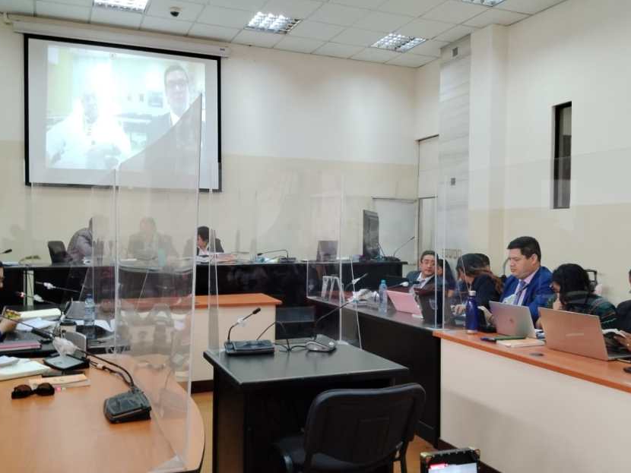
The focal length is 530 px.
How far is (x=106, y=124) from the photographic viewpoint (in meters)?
6.68

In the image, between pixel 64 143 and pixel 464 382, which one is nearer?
pixel 464 382

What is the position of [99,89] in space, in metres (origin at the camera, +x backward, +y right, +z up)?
(-6.64, -2.69, 1.83)

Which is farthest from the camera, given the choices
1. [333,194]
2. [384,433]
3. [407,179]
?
[407,179]

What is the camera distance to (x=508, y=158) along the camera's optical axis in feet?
21.5

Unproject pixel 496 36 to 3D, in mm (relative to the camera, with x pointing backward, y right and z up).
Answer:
(-6548, 2195, 2432)

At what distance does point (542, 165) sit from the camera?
4.14 meters

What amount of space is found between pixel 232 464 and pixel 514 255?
2.15 m

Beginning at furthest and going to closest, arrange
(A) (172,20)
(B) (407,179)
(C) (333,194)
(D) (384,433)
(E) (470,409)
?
(B) (407,179), (A) (172,20), (C) (333,194), (E) (470,409), (D) (384,433)

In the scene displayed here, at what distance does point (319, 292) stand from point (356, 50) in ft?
14.7

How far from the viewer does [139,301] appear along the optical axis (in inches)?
77.3

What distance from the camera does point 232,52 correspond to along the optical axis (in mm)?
7270

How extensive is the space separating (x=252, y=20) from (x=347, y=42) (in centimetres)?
139

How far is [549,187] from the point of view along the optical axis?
363cm

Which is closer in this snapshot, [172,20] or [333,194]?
[333,194]

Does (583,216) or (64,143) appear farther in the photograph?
(64,143)

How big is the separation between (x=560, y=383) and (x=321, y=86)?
617 centimetres

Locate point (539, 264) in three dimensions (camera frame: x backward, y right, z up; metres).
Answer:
(-3.30, 1.37, -0.17)

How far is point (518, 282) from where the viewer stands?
342 centimetres

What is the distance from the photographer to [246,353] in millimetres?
2535

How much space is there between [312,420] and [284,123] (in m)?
6.13

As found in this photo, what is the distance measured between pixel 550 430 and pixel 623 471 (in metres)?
0.37

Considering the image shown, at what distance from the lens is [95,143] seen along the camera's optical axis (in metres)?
6.61
